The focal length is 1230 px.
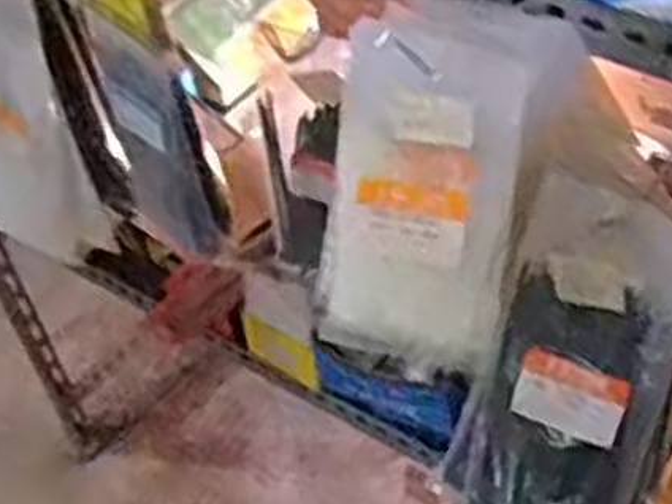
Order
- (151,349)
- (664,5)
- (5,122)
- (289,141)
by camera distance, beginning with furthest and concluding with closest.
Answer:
1. (151,349)
2. (5,122)
3. (289,141)
4. (664,5)

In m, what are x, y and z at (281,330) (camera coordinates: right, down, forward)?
(-0.051, 0.074, 1.166)

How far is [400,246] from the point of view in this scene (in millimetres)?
657

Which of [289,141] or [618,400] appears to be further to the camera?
[289,141]

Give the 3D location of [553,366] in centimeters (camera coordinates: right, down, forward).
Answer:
(12.1, 6.4, 67.0)

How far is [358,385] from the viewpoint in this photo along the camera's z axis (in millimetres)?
1125

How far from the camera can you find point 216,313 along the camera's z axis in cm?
125.6

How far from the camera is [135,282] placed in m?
1.245

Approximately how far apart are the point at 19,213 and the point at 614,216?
1.953 ft

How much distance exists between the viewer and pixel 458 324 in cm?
66.9

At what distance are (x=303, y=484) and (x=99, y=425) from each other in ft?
1.126

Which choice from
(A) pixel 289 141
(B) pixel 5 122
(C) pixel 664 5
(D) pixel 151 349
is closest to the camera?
(C) pixel 664 5

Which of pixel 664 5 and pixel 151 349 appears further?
pixel 151 349

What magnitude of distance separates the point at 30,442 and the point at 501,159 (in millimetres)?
1369

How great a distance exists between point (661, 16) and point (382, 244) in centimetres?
19.0

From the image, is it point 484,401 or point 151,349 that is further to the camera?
point 151,349

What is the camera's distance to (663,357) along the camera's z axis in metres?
0.640

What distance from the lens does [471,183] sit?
25.47 inches

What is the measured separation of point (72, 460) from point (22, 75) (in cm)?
100.1

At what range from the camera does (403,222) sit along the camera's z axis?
0.652 m

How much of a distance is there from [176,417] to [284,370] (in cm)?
72.2

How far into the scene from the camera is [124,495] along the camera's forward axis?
183.6 cm

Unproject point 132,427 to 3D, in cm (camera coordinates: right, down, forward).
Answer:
(-30.1, 26.1, 185.5)
